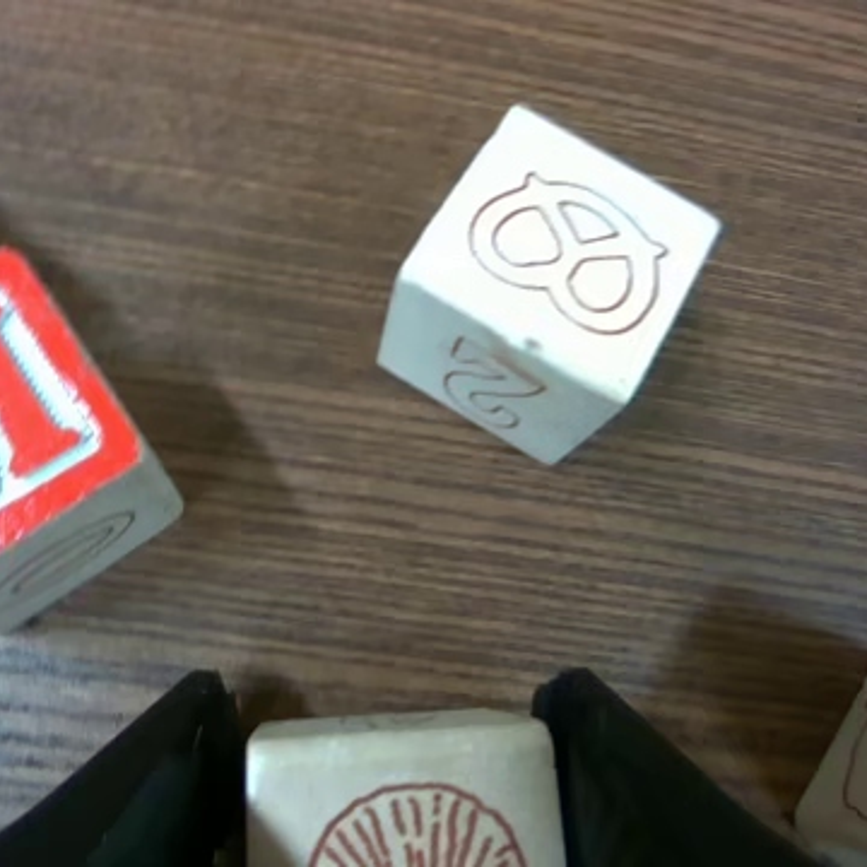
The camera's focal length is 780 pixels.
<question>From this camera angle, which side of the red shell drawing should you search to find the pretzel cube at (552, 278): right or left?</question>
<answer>right</answer>
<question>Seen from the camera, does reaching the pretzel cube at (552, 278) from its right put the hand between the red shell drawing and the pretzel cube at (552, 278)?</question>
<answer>no</answer>
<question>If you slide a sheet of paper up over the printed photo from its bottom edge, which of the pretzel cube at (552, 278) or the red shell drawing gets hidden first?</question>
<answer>the red shell drawing</answer>
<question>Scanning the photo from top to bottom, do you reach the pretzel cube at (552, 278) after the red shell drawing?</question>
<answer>no</answer>
